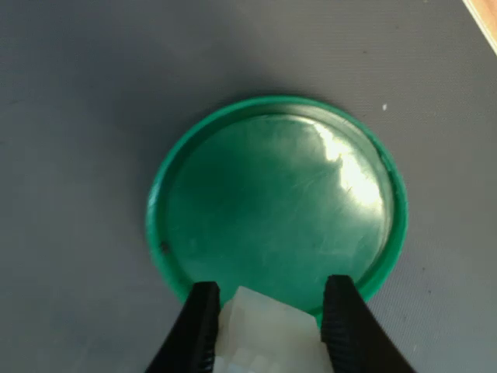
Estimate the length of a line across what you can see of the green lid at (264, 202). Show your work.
True span ≈ 8.8 cm
Edges: (152, 184), (406, 226)
Span in the image = √((406 − 152)² + (226 − 184)²) = 257 px
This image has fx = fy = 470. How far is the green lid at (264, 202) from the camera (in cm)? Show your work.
Distance = focal length × true span / span in the image = 470 × 8.8 / 257 = 16.1 cm
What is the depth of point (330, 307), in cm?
9.8
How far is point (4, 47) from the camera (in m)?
0.140
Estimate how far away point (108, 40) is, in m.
0.141
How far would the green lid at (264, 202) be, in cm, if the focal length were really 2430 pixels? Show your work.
Distance = focal length × true span / span in the image = 2430 × 8.8 / 257 = 83.2 cm
